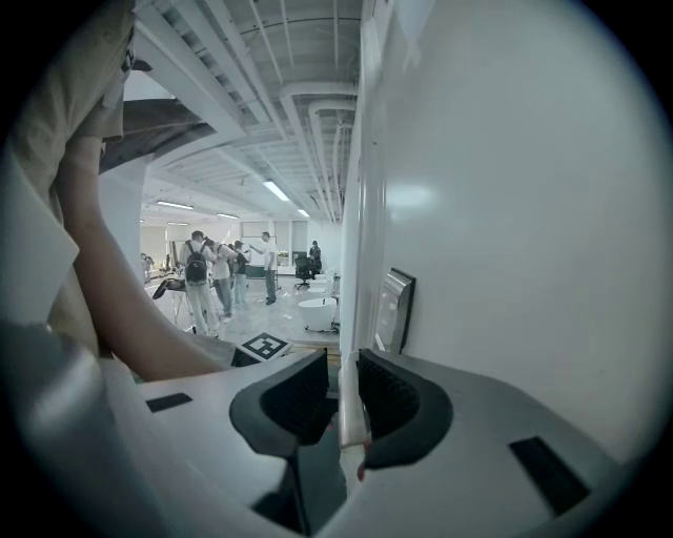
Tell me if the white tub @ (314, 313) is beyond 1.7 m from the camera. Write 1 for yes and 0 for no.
1
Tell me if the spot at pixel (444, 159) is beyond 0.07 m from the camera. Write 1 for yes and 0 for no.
1
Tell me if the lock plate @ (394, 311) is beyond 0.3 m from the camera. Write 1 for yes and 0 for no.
0
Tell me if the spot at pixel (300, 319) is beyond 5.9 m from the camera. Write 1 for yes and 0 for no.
0
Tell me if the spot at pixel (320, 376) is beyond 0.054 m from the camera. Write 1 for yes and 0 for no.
1
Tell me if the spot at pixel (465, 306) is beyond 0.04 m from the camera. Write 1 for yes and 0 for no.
1
